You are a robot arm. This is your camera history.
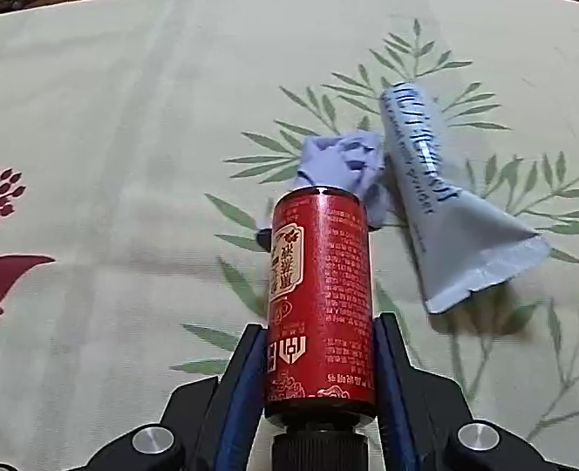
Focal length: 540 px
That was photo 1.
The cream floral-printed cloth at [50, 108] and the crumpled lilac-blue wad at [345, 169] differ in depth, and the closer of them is the crumpled lilac-blue wad.
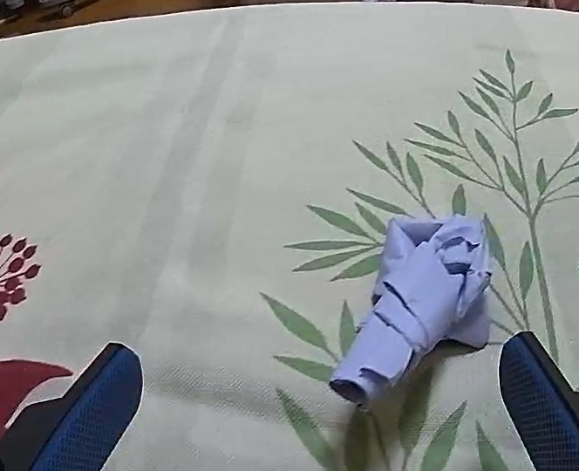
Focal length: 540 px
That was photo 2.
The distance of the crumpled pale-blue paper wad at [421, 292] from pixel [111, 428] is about 8.3 cm.
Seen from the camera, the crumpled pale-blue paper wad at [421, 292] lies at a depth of 13.5 cm.
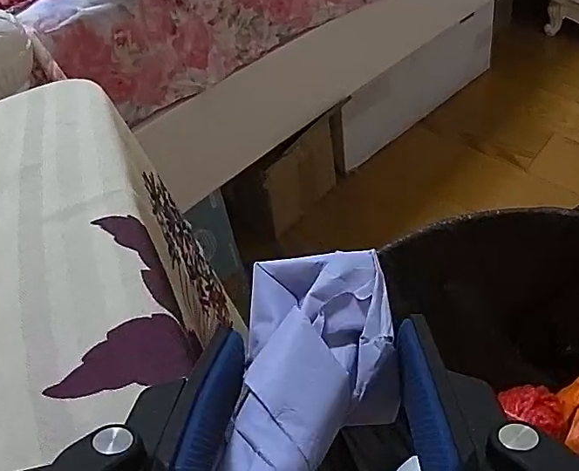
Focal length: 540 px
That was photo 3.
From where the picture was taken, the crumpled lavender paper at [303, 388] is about 10.0 cm away.
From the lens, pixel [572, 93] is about 131.1 cm away.
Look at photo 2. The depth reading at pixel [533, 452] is 9.3 cm.
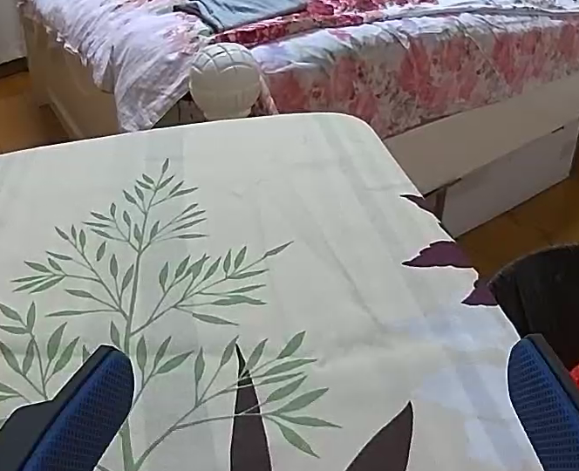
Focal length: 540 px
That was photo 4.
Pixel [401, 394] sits 24.4 cm from the camera.
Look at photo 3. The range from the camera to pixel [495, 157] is 116.3 cm.
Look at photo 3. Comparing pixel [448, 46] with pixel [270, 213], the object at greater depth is pixel [448, 46].
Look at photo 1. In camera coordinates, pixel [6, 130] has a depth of 24.6 cm.
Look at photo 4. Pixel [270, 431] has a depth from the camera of 22.8 cm.
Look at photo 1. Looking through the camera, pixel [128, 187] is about 21.4 cm away.
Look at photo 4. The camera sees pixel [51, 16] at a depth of 117.2 cm.
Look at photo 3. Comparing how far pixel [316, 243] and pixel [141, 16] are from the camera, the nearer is pixel [141, 16].
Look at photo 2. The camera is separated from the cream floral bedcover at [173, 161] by 21.4 cm.
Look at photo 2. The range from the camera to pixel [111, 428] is 10.3 cm.
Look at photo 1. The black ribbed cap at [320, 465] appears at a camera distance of 9.7 cm.
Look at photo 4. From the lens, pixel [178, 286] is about 30.5 cm away.
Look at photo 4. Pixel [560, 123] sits 133.4 cm from the camera.
